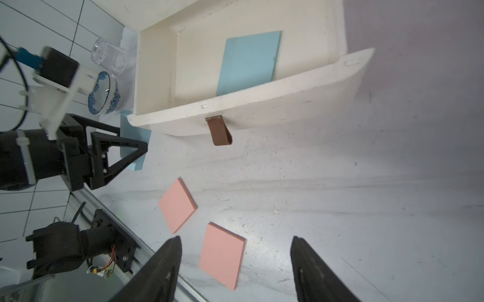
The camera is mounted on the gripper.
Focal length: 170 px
**Question:** left/right + up/down from the tool axis to the blue sticky note at (251,51)
Report lengths in mm. No need to be exact.
**Answer:** 18 millimetres to the right and 97 millimetres up, then it's aligned.

**Question:** How far must the end effector move forward until its tips are level with the blue sticky note at (251,51) (mm)? No need to be exact.
**Answer:** 185 millimetres more.

**Question:** What's the spacing between the jaw tips and the brown tab handle (mm)? No need to be exact.
**Answer:** 116 millimetres, roughly.

